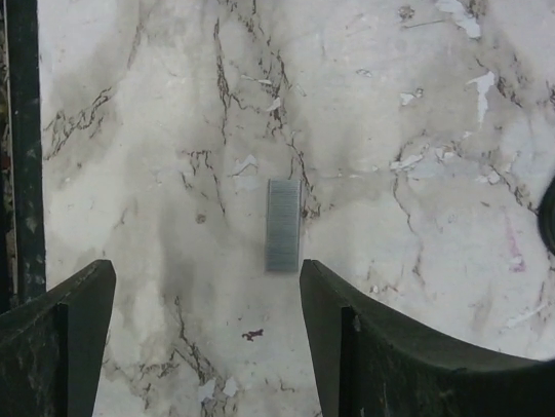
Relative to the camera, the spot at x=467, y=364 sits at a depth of 2.6 in.
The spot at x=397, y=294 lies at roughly 7.2 in from the camera.
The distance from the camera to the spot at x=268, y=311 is 7.3 in.
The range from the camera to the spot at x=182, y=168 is 7.1 in.
